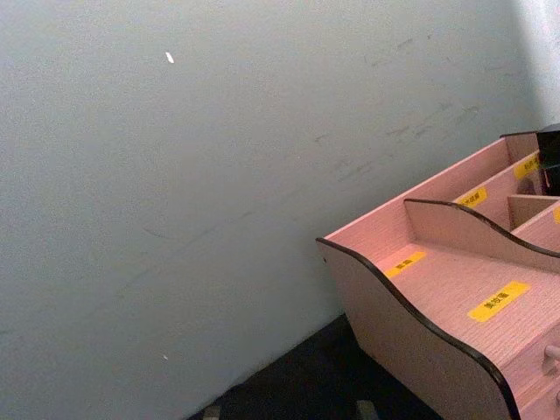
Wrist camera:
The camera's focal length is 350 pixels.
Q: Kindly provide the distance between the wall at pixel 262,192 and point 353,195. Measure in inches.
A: 5.4
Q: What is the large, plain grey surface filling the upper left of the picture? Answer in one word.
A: Wall
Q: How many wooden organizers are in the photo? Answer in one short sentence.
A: There is one wooden organizer.
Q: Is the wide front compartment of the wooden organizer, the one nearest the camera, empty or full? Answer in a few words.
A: Empty, apart from labels
